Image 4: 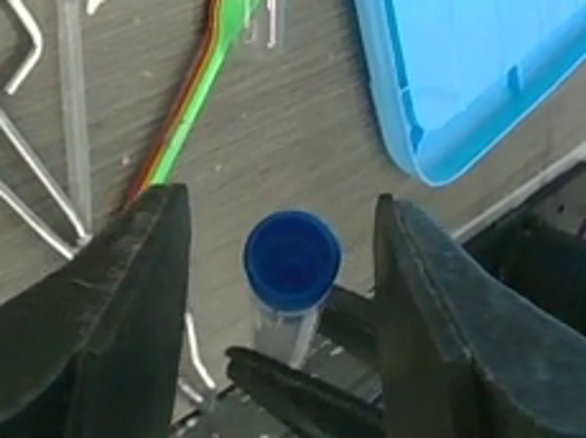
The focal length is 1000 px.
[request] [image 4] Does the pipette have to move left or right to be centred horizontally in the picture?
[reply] right
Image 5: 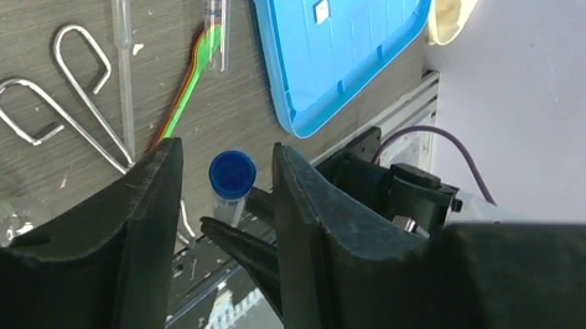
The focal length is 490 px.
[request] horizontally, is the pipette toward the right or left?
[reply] left
